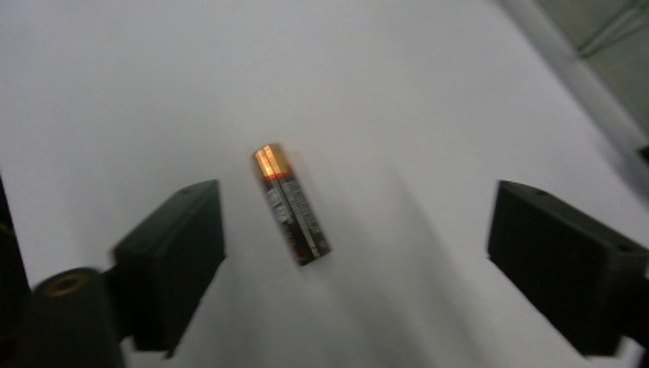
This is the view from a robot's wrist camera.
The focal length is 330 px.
How far into the scene is the surface at (43, 189), counting from the camera? Tell me briefly. Answer: From the viewpoint of this photo, the surface at (43, 189) is 149 millimetres away.
The battery at (291, 204) — depth? Tell me briefly. Answer: Along the camera's viewing axis, the battery at (291, 204) is 127 millimetres out.
Let me know the depth of the surface at (596, 312). Tell me briefly. Answer: In camera coordinates, the surface at (596, 312) has a depth of 60 millimetres.
In the actual world, the battery at (291, 204) is how far from the surface at (279, 247)? Tell me briefly. Answer: From the battery at (291, 204) to the surface at (279, 247) it is 22 millimetres.
Can you tell how far the surface at (585, 328) is from the camera? Tell me briefly. Answer: From the viewpoint of this photo, the surface at (585, 328) is 63 millimetres away.
